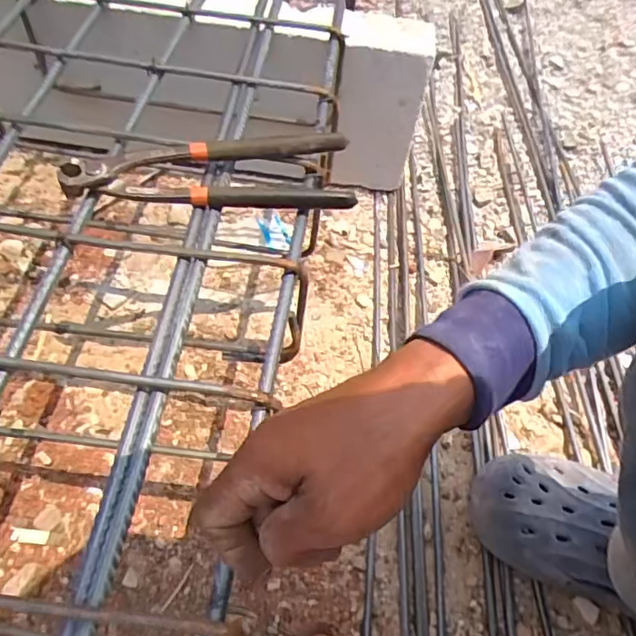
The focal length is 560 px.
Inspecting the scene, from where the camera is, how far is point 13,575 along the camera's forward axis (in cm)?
45.4

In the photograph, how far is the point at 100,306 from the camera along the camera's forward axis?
632mm

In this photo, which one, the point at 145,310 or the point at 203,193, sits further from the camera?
the point at 145,310

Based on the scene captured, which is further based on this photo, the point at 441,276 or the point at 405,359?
the point at 441,276

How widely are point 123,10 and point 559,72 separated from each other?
76.0 cm

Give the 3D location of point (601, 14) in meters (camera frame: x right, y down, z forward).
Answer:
(0.571, -0.612, 1.137)

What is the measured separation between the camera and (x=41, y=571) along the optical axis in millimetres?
461

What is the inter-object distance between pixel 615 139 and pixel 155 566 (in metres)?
0.870

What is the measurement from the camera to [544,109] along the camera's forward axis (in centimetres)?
92.6

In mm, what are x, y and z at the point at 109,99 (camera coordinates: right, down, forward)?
(-258, -271, 697)

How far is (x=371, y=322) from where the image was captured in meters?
0.649

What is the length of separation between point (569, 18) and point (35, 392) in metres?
1.188

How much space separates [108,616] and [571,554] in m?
0.349

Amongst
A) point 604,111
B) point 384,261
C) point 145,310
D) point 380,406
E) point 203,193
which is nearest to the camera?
point 380,406

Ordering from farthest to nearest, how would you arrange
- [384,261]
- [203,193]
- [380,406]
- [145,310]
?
[384,261]
[145,310]
[203,193]
[380,406]

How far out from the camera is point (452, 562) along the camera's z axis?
495 millimetres

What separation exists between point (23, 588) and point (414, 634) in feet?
1.043

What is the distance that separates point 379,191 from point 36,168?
46.7cm

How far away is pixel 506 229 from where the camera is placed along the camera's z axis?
744 millimetres

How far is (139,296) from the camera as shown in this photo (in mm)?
651

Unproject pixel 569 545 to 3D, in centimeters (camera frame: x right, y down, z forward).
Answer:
(20.0, 18.1, 44.8)

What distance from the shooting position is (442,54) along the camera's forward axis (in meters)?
1.008
